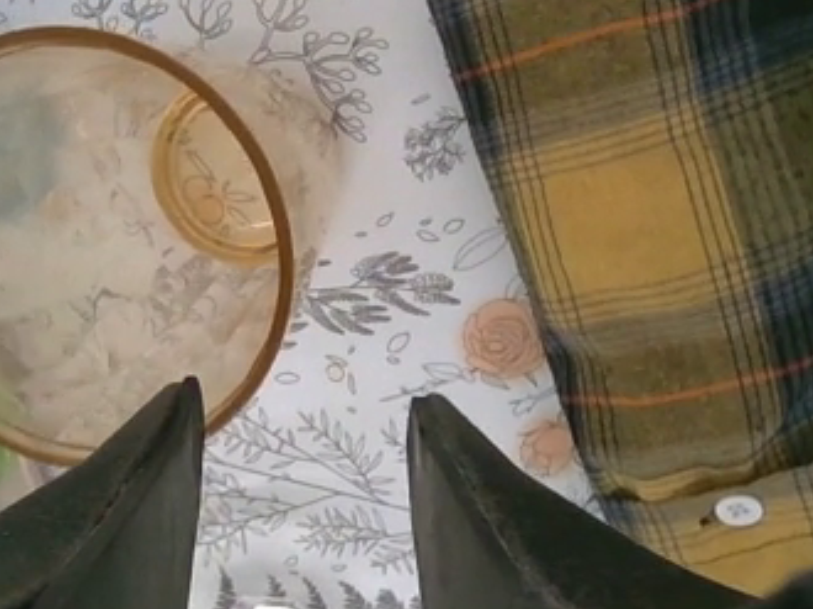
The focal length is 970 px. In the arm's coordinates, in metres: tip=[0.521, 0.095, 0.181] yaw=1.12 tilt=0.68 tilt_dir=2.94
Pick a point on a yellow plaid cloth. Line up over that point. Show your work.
Yellow plaid cloth: at (784, 97)
Spot straight below the gripper: (412, 238)
Gap right in the image ≈ 0.098 m
Gap up in the image ≈ 0.045 m
Image right, in the arm's axes = (cos(yaw), sin(yaw)) = (cos(1.12), sin(1.12)) = (0.436, 0.900)
Image up, in the arm's axes = (-sin(yaw), cos(yaw)) = (-0.900, 0.436)
Move = gap right · image right + gap up · image up = 0.098 · (0.436, 0.900) + 0.045 · (-0.900, 0.436) = (0.002, 0.108) m
New position = tip + move = (0.521, 0.095) + (0.002, 0.108) = (0.523, 0.203) m
Distance to move = √(0.002² + 0.108²) = 0.108 m
Lined up before the move (within 0.02 m)? 0.108 ≥ 0.02, so no
